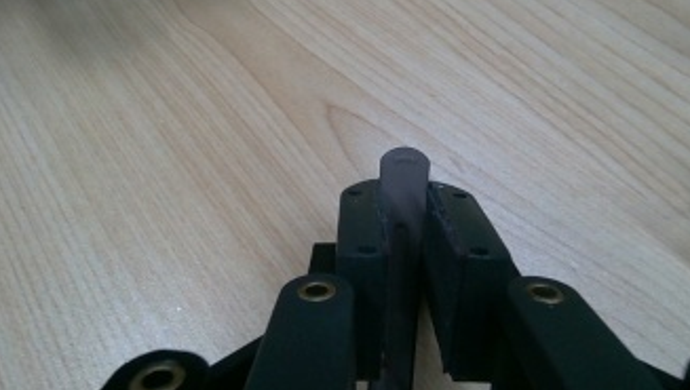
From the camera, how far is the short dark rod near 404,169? 9.0 cm
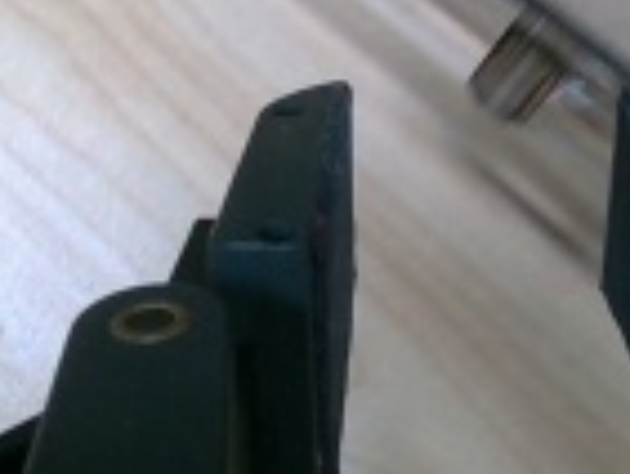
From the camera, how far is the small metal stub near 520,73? 12.5 cm
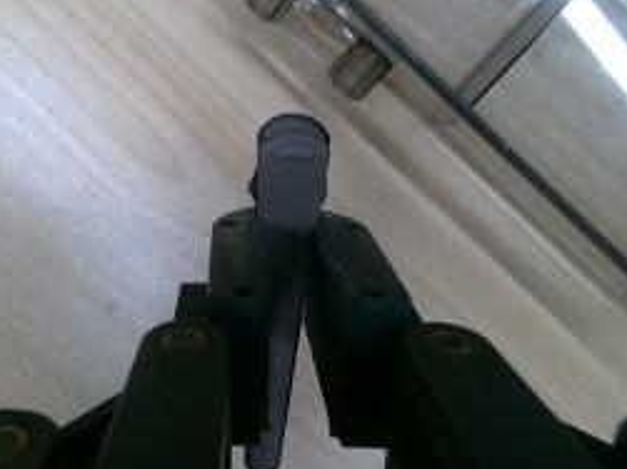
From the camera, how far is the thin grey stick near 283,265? 9.3 cm
